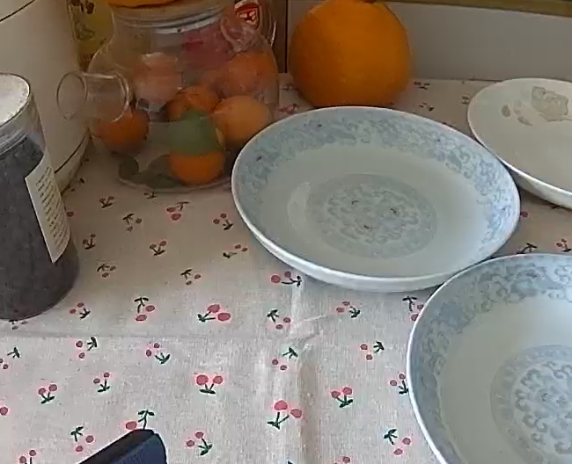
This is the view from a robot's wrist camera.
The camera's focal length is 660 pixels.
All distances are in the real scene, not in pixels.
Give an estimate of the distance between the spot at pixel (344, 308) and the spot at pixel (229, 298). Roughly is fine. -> 0.06 m
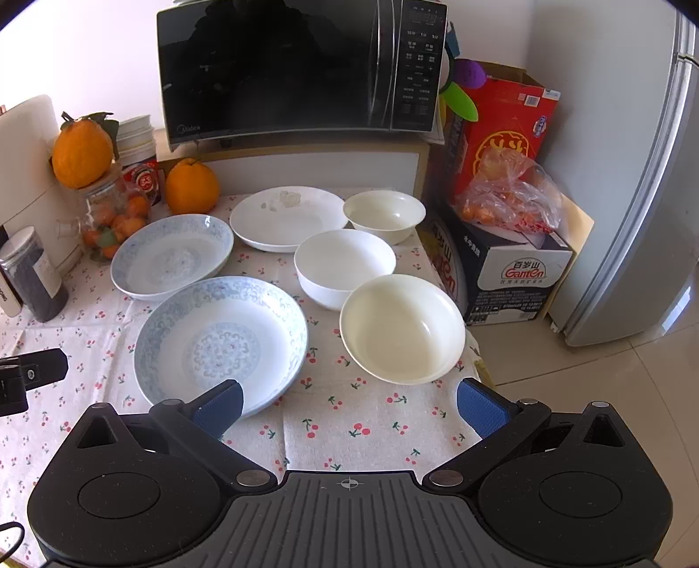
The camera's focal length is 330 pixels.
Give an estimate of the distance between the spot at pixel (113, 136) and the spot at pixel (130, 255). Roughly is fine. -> 0.19 m
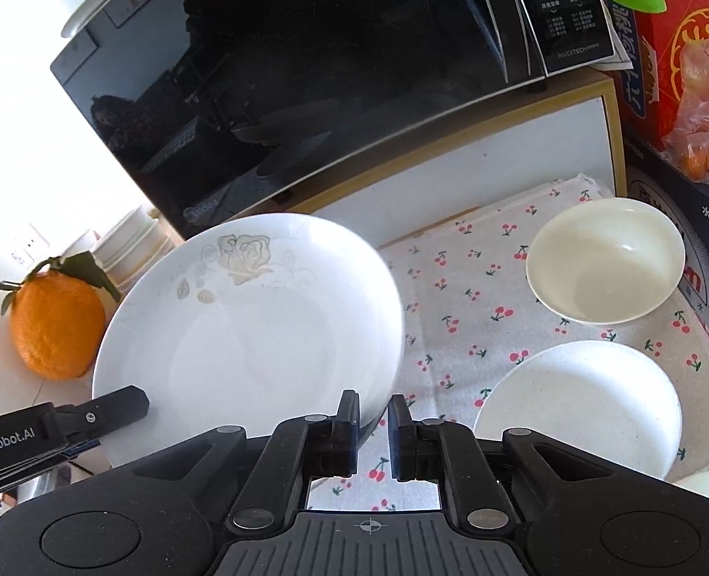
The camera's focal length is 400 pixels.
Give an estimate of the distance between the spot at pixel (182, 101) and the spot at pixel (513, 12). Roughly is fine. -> 0.28 m
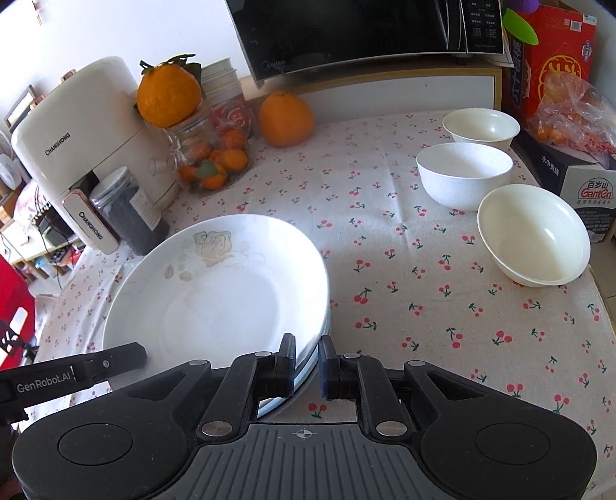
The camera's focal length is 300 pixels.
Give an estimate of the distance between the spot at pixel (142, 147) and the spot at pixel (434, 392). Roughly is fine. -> 0.48 m
